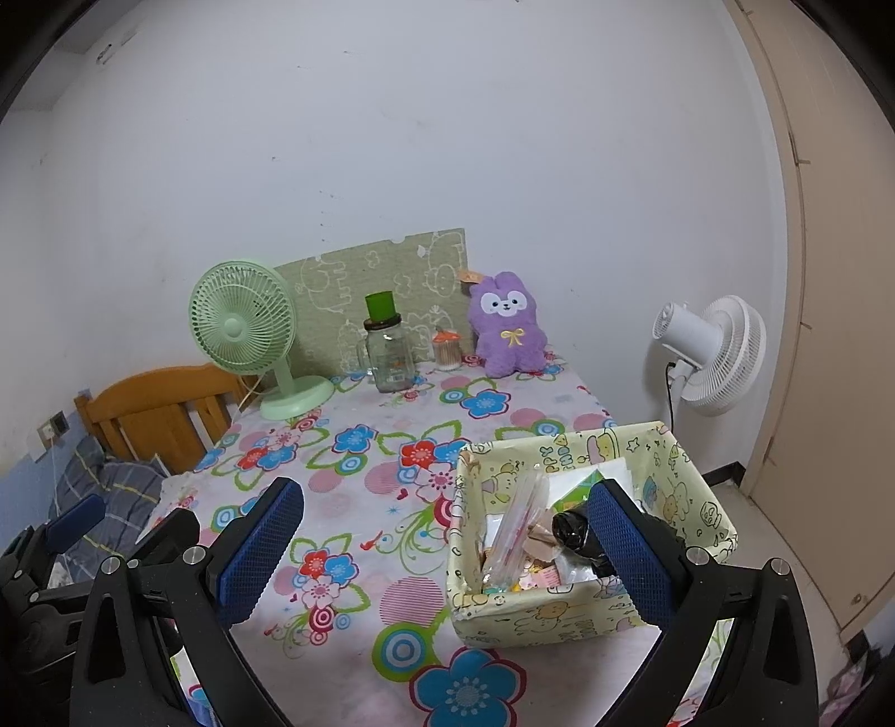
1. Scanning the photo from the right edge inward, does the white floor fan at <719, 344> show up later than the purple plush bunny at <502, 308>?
no
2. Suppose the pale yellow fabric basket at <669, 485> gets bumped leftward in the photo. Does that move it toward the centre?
yes
